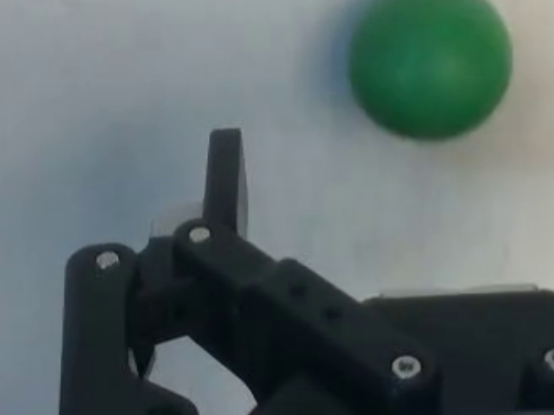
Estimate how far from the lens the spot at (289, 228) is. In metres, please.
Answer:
Approx. 0.339 metres
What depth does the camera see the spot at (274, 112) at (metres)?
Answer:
Approx. 0.316 metres
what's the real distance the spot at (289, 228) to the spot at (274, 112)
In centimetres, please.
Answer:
Approx. 4.3 centimetres
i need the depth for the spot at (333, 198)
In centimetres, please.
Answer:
Approx. 33.2 centimetres
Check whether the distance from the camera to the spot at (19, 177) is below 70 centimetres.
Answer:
Yes
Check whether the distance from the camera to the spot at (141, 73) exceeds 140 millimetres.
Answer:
Yes
